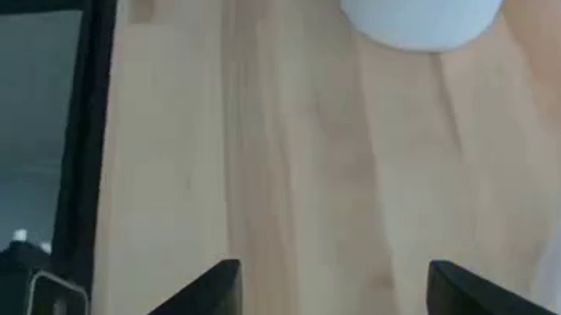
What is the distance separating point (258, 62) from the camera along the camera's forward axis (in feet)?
0.978

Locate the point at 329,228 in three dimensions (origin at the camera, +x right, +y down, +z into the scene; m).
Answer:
(0.024, 0.034, 0.249)

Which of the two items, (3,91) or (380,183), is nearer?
(380,183)

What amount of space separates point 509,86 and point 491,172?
5.5 centimetres

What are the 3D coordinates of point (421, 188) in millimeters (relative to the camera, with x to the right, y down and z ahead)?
(71, 16, 257)

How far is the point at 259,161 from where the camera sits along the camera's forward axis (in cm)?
26.8

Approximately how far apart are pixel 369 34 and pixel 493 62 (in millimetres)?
71

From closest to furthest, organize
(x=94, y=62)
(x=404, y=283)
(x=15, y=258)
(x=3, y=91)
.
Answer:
(x=15, y=258) → (x=404, y=283) → (x=94, y=62) → (x=3, y=91)

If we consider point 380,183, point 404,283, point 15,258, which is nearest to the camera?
point 15,258

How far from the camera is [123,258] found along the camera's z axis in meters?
0.247

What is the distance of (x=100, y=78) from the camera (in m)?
0.297

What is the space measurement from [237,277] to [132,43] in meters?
0.242

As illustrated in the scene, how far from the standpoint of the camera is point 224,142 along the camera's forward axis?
10.81 inches

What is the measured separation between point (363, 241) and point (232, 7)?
0.163m

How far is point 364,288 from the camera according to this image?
23.5cm

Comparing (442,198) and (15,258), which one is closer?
(15,258)

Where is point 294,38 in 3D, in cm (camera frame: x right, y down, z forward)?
(0.9, -6.8, 30.5)

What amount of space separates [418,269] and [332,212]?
49 mm

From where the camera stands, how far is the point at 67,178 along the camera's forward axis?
0.267 m

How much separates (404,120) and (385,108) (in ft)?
0.039

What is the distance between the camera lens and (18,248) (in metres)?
0.204

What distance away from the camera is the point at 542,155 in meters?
0.263

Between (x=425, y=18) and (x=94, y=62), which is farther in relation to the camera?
(x=94, y=62)
